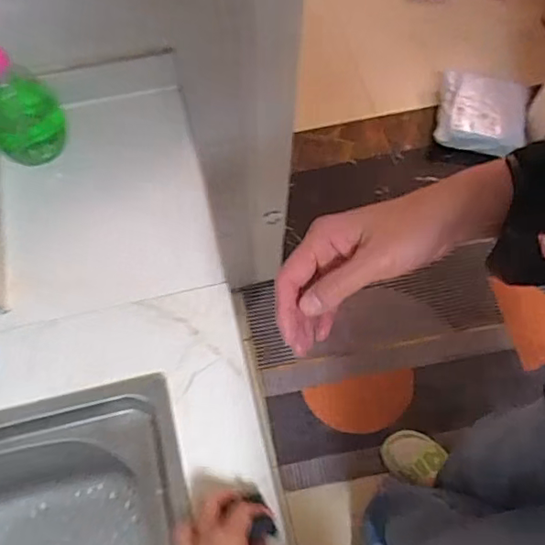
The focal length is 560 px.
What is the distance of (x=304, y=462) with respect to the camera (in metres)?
1.205

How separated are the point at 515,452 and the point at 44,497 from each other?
585mm

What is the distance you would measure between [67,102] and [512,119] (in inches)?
45.28

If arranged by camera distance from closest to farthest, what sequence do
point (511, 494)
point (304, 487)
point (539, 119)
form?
point (511, 494), point (304, 487), point (539, 119)

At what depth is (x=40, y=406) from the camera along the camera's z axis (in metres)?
0.550

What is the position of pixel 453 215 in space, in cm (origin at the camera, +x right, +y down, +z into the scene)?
(11.6, -3.6, 36.0)

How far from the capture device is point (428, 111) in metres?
1.444

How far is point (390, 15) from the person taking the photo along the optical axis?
1493mm

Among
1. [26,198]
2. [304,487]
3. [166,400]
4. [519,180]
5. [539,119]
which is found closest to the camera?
[519,180]

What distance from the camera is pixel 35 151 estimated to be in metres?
0.634

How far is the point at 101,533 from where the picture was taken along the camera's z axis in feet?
2.200

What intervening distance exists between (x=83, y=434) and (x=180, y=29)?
1.472 feet

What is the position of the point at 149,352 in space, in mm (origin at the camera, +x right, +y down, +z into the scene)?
(-126, 82, 574)

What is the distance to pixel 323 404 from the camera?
48.88 inches

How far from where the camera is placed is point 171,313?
591 millimetres

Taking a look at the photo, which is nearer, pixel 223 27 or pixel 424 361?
pixel 223 27

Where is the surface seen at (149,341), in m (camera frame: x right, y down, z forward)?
(-0.127, 0.071, 0.579)

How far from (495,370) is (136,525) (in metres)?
0.887

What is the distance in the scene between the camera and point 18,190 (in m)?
0.627

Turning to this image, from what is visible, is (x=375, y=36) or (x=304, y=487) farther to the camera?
(x=375, y=36)

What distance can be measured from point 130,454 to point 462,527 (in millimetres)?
485

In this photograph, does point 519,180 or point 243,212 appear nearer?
point 519,180

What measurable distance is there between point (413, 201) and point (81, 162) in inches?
16.65
